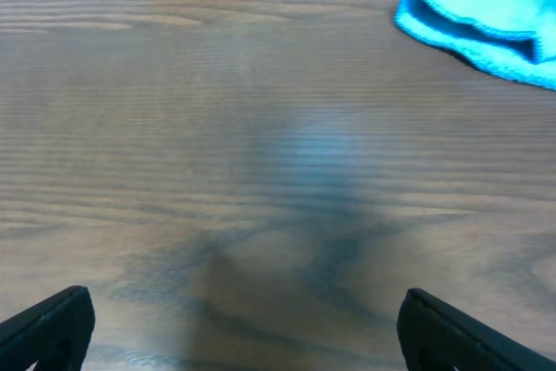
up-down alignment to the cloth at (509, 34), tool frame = up: 0.065m
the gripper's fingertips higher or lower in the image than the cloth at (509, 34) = lower
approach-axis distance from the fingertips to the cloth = 0.204m
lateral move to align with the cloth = right: 0.202m
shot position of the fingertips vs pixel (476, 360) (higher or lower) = higher
